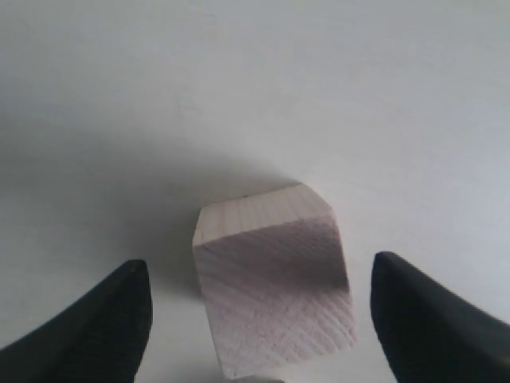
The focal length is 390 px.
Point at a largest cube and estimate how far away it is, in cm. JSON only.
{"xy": [268, 249], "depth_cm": 12.3}
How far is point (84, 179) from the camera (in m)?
0.166
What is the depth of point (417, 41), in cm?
16.8
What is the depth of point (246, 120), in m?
0.167
